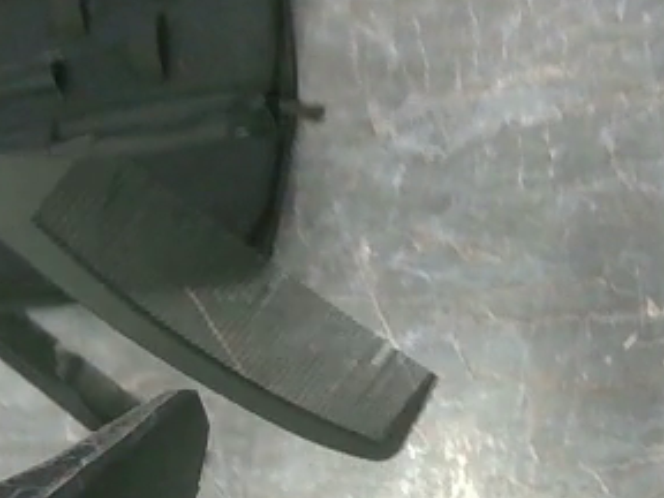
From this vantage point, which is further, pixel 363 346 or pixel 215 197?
pixel 215 197

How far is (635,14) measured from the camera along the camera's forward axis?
42.4 cm

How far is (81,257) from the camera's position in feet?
0.736

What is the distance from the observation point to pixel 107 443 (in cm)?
12.3

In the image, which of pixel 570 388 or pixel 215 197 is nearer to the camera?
pixel 570 388

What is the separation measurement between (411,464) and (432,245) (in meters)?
0.106

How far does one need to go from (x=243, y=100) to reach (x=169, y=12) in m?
0.070

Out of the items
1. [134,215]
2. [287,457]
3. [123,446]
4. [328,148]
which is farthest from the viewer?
[328,148]

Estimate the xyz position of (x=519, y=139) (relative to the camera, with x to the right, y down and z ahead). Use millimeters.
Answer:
(92, -53, 434)

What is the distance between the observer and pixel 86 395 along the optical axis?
0.502 meters

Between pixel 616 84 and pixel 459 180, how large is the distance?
0.291ft

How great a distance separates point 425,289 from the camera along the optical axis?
43.7 cm

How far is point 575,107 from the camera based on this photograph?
0.426 meters

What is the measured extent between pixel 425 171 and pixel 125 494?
1.134 ft

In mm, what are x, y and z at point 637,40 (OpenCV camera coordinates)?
(146, -101, 421)

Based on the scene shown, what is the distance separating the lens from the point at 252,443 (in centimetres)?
45.6

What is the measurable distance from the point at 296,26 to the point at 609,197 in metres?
0.198

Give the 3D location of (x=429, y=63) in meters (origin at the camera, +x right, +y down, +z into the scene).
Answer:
(0.051, -0.095, 0.463)

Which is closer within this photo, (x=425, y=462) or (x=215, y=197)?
(x=425, y=462)

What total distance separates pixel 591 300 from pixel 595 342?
0.019 m

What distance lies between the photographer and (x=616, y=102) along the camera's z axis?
0.418m

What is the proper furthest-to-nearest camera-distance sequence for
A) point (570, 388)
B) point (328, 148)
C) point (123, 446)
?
point (328, 148)
point (570, 388)
point (123, 446)

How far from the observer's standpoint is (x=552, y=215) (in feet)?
1.374
